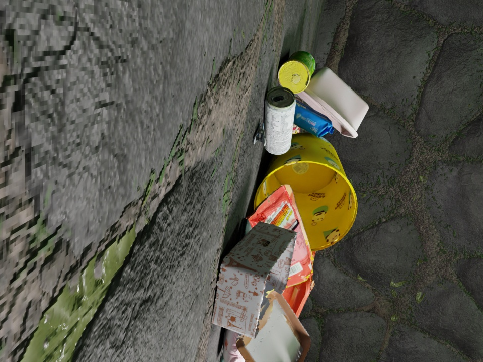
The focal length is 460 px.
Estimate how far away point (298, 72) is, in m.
1.05
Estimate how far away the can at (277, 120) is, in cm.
91.9
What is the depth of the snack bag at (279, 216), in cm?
99.5
